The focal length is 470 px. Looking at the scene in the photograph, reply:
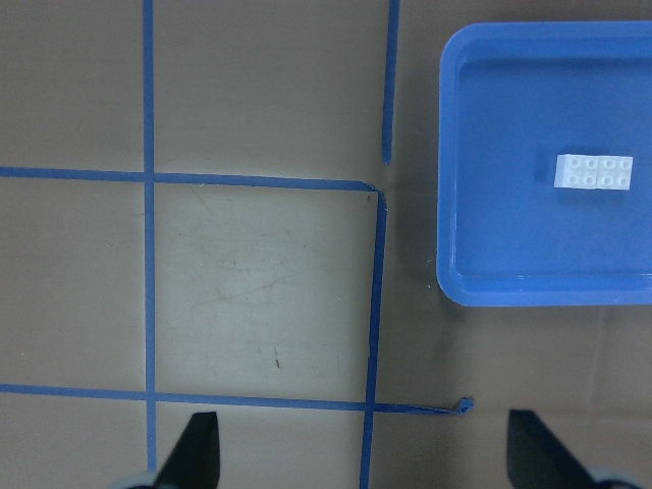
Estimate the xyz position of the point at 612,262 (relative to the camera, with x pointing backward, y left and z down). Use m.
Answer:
(-0.485, -0.291, 0.019)

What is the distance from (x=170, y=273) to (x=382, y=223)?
0.750 ft

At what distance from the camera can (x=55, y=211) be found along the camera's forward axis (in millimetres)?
490

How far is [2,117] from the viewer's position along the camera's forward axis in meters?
0.476

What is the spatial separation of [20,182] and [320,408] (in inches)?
15.54

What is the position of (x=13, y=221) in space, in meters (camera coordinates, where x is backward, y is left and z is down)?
(-0.492, 0.332, -0.023)

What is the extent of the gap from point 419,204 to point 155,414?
36.8 cm

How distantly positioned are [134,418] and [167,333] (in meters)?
0.107

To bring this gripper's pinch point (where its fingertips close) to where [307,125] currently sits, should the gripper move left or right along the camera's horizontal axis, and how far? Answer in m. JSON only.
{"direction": "left", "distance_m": 0.035}

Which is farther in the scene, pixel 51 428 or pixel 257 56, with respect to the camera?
pixel 51 428

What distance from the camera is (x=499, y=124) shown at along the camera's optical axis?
1.531ft

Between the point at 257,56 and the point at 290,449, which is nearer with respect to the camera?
the point at 257,56

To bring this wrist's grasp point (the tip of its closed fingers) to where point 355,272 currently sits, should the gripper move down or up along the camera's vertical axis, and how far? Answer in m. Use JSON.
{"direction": "up", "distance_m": 0.028}

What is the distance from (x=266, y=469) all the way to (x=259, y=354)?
0.446 feet

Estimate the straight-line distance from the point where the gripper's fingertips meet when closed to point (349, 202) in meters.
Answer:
0.337

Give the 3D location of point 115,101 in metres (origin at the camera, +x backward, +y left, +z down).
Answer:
(-0.472, 0.216, -0.143)

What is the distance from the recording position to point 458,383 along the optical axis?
0.509 metres

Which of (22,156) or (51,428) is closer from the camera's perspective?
(22,156)

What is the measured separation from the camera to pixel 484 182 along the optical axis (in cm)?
47.5

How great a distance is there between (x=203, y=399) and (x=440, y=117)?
0.386 meters

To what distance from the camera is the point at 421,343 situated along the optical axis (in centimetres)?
50.3

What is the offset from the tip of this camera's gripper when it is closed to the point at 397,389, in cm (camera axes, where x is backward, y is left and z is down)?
(-35.1, -6.1, 10.0)

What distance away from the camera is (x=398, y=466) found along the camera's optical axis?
526mm

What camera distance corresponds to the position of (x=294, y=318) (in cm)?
50.2

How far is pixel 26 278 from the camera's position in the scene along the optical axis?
1.644 feet
